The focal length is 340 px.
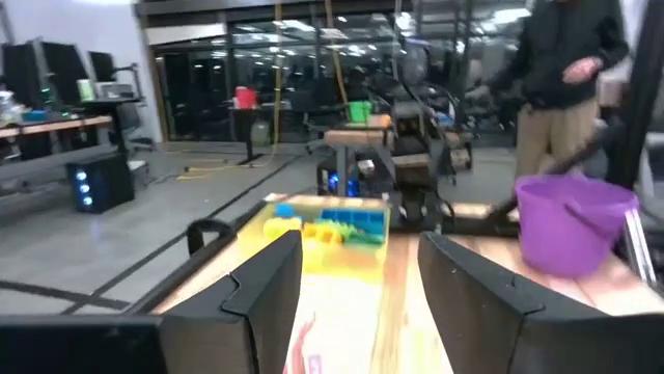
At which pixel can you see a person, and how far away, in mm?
(571, 62), 1631 mm

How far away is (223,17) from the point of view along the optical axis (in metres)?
5.129

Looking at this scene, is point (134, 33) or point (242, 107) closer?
point (242, 107)

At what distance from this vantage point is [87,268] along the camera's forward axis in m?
2.289

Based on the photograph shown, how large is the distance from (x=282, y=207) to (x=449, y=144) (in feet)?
1.157

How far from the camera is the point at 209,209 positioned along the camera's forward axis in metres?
3.335

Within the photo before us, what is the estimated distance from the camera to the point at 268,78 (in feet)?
17.138

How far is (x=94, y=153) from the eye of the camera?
3.382 metres

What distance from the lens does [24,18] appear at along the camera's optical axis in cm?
405.8

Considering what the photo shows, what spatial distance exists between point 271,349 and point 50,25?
19.584ft

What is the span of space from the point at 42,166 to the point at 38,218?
0.584 meters

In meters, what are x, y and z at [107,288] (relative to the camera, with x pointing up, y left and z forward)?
(-0.604, 1.399, 2.051)

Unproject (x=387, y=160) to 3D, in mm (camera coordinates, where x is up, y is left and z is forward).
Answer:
(46, -83, 524)

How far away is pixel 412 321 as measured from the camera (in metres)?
0.457

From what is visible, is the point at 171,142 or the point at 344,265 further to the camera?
the point at 171,142

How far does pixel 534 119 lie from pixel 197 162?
459.6 centimetres

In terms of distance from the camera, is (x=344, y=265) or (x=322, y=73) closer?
(x=344, y=265)

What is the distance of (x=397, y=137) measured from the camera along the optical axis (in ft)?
1.812
